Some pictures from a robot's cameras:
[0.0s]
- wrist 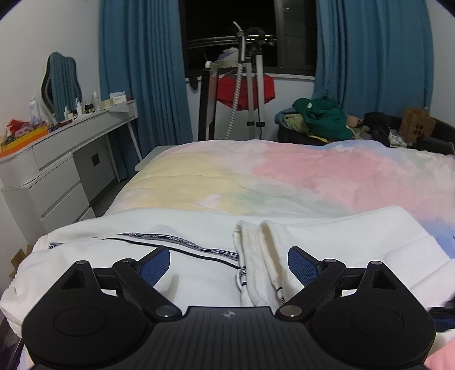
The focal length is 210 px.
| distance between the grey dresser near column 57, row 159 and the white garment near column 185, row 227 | 110.4 cm |
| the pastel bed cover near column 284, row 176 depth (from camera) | 53.4 cm |
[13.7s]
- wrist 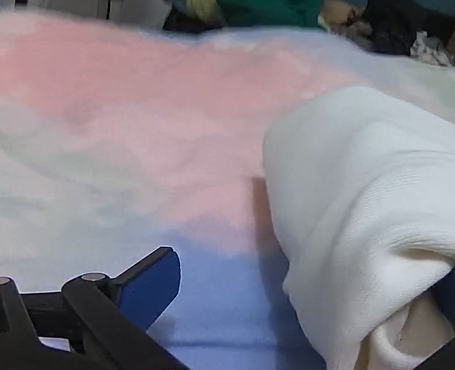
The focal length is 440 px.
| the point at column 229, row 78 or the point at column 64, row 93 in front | The point at column 64, row 93 |
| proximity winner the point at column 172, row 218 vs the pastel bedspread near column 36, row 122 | The point at column 172, row 218 |
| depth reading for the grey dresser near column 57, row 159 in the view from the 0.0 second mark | 90.3 cm |
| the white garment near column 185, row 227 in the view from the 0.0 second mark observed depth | 32.4 cm |
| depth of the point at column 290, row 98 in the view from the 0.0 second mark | 169.7 cm |
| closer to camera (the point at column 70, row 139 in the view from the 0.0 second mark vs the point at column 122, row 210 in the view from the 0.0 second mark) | The point at column 122, row 210 in the view from the 0.0 second mark |
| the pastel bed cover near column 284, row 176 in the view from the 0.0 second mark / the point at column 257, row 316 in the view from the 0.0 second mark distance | 50.0 cm |
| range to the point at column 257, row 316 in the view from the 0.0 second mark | 6.0 cm |
